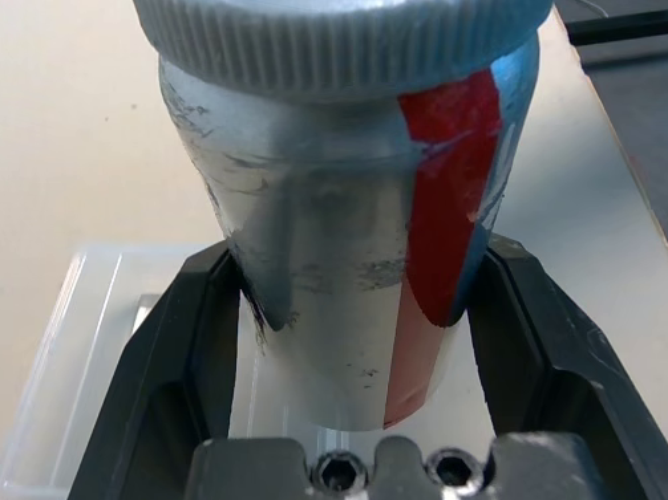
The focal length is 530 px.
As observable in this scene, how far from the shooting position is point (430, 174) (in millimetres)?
74

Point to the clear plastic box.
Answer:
(86, 350)

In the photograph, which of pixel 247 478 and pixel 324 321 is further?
pixel 324 321

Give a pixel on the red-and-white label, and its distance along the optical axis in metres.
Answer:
[452, 165], 0.074 metres

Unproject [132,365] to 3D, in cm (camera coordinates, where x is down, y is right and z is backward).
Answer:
(2.0, -3.4, -8.9)

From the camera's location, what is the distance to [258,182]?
7.5cm

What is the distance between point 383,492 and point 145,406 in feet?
0.131

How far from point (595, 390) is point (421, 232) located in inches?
1.38

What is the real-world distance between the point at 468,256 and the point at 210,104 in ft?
0.182

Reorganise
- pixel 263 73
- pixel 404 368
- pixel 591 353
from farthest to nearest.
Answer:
pixel 404 368
pixel 591 353
pixel 263 73

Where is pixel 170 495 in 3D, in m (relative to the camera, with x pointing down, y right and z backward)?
(0.040, -0.027, -0.085)

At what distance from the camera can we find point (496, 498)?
6.3 cm

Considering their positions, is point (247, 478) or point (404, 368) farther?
point (404, 368)

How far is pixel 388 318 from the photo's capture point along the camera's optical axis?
10.2cm

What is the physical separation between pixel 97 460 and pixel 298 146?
2.09 inches

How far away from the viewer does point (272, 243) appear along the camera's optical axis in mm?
87

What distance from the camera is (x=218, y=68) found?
61 mm

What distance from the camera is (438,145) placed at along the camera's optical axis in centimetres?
7.0

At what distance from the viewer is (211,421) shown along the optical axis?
0.098m
